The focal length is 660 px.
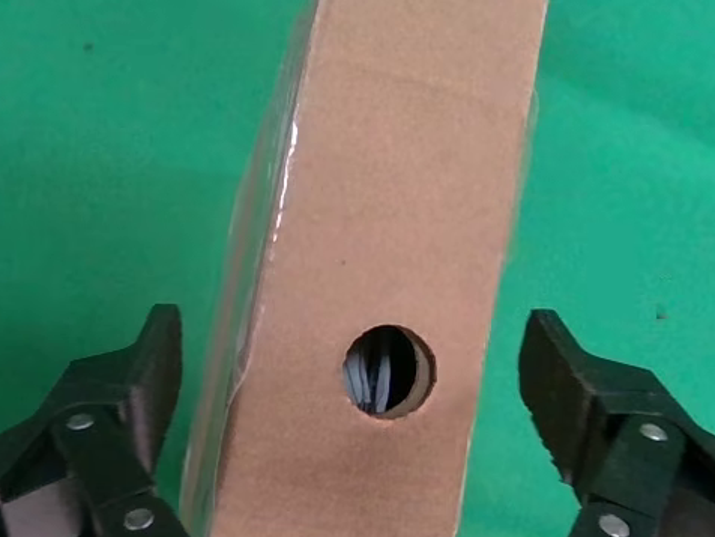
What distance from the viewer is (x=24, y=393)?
36.2cm

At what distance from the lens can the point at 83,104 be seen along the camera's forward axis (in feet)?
1.284

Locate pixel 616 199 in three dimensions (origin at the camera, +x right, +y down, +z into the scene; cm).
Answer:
(16.7, -4.4, 43.9)

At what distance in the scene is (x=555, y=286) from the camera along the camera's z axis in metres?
0.423

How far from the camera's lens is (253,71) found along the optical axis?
409 mm

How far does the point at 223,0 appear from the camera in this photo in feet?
1.356

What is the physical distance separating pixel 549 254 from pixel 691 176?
0.381ft

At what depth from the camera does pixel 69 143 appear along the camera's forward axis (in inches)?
15.23

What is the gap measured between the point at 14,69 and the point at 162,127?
96 mm

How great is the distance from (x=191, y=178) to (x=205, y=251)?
0.150 ft

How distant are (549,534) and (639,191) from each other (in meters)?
0.226

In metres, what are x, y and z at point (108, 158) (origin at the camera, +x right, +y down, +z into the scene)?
(-0.150, -0.066, 0.389)

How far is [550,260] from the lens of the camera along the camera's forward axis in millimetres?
425

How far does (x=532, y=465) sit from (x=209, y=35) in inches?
13.04

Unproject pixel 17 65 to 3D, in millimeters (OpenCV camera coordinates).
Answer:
(-207, -123, 389)

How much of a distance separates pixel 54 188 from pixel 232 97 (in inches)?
4.73

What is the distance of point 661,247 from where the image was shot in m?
0.441

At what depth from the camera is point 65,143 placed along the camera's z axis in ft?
1.268
